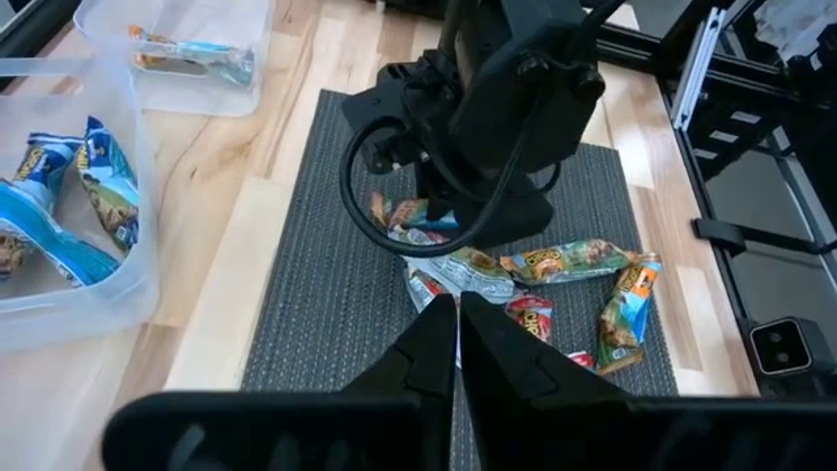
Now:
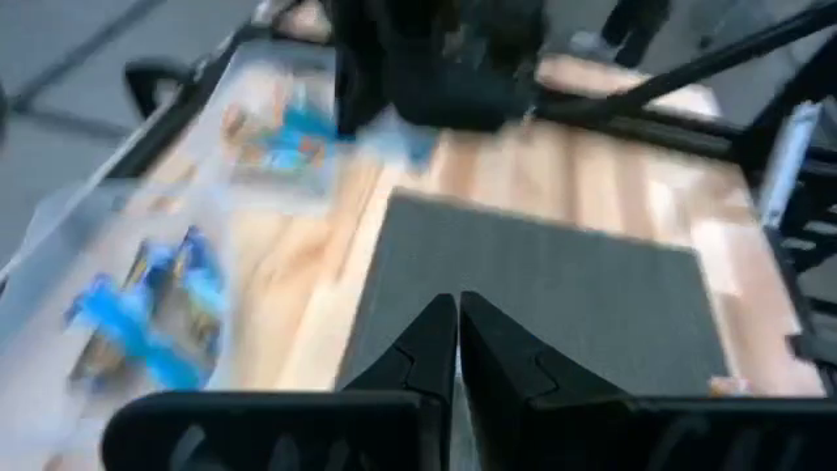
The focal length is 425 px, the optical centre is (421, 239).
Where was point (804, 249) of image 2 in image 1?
[706, 160]
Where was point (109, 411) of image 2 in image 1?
[12, 309]
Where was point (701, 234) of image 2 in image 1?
[620, 136]
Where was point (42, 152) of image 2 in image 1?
out of view
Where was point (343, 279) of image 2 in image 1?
[274, 169]
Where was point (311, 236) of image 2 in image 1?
[236, 132]
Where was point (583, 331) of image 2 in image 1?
hidden
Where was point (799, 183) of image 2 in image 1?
[705, 94]
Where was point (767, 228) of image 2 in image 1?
[677, 130]
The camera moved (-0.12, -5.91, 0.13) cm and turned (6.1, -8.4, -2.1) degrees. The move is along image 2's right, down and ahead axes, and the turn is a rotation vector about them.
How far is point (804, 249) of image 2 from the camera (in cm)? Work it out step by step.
In image 1: (706, 160)
Lens distortion: small
With the camera's turn undone = (706, 160) rotated by (-6.1, 8.4, 2.1) degrees = (804, 212)
Parallax in y = 212 − 249 = -37 px
Pixels from centre = 212 − 239 = -27 px
Depth = (focal length × move down − pixels from centre × move ahead) / parallax = (425 × (-5.91) − (-27) × 0.13) / (-37) = (-2511.75 − (-3.51)) / (-37) = -2508.24 / (-37) = 67.8 cm
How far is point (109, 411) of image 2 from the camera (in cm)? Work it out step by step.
In image 1: (12, 309)
Lens distortion: small
With the camera's turn undone = (12, 309) rotated by (-6.1, 8.4, 2.1) degrees = (109, 333)
Parallax in y = 333 − 411 = -78 px
Pixels from centre = 333 − 239 = 94 px
Depth = (focal length × move down − pixels from centre × move ahead) / parallax = (425 × (-5.91) − 94 × 0.13) / (-78) = (-2511.75 − 12.22) / (-78) = -2523.97 / (-78) = 32.4 cm
